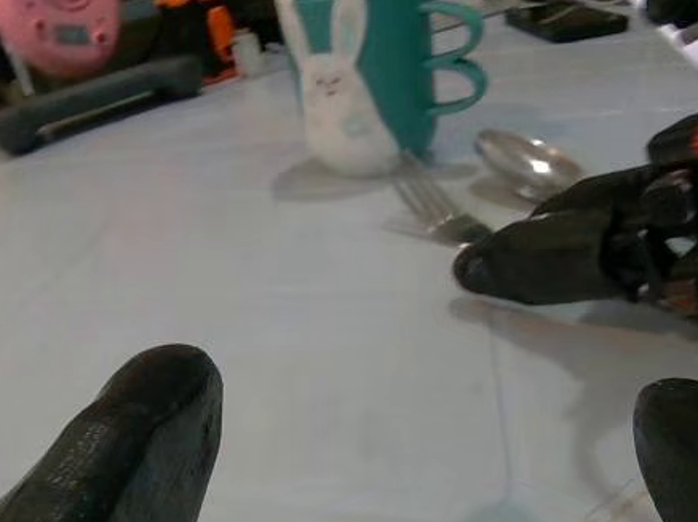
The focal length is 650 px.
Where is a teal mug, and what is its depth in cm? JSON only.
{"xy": [356, 32], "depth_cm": 31.5}
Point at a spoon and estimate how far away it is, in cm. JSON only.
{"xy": [537, 171], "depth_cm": 30.9}
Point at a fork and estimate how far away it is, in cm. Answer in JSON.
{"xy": [441, 219], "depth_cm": 31.3}
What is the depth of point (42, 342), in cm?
28.0
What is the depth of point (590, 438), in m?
0.18
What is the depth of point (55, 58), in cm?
61.2
